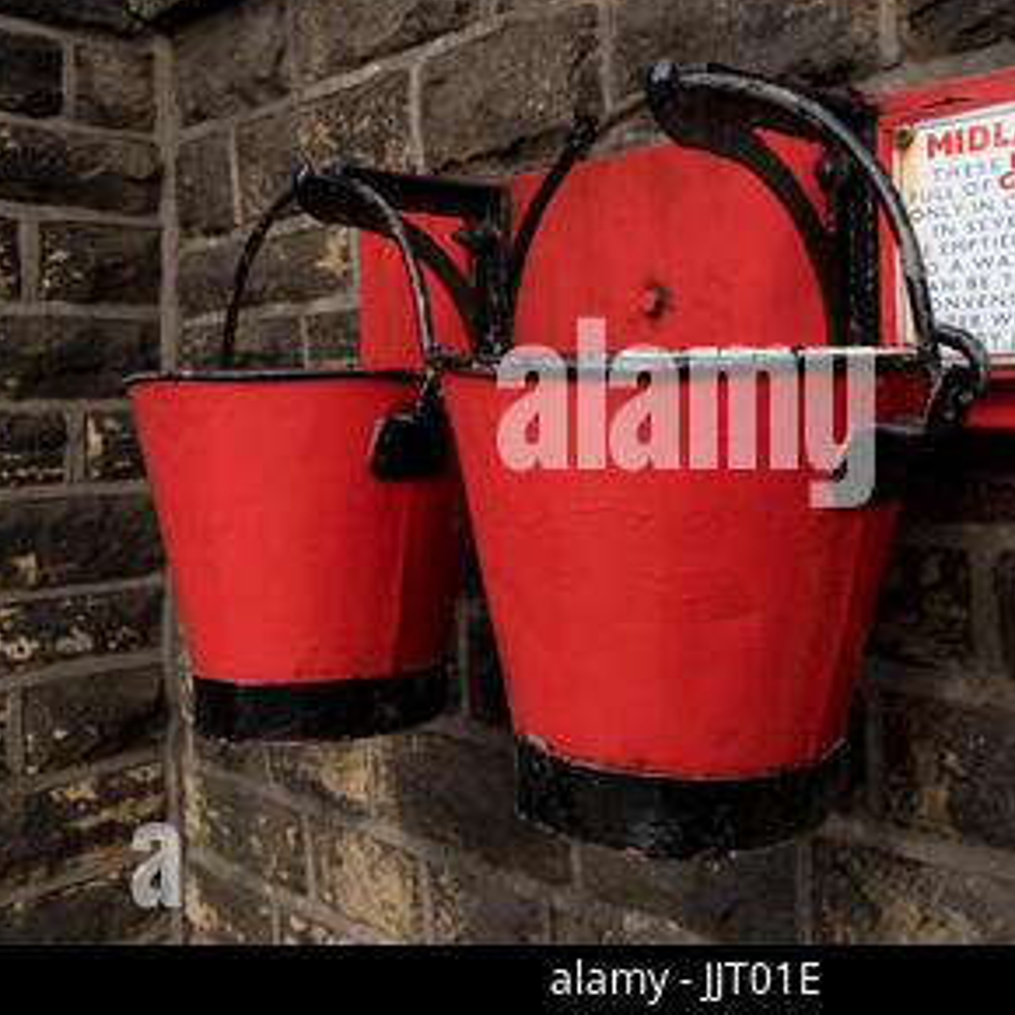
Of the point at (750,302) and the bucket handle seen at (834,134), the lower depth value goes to the bucket handle seen at (834,134).
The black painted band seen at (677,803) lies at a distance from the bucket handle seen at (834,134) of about 420 millimetres.
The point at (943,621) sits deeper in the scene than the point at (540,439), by 259 millimetres.
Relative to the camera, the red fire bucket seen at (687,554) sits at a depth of 830 millimetres.
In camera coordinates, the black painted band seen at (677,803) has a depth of 871 millimetres.
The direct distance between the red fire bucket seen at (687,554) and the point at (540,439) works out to 111 millimetres.
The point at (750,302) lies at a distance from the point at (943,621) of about 287 millimetres.
